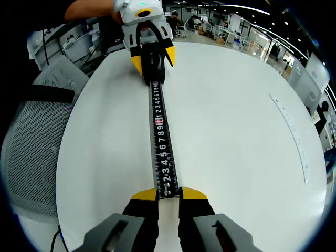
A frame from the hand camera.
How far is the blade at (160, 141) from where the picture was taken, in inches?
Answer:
Roughly 5.8 inches from the viewpoint.
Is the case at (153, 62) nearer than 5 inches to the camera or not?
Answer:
Nope
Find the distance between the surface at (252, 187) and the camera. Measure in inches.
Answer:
4.8 inches, roughly.
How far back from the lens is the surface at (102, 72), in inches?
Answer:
10.8 inches, roughly.
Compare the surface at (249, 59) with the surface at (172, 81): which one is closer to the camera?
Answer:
The surface at (172, 81), I think.
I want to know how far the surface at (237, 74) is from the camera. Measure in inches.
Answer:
The camera is 10.7 inches from the surface at (237, 74).
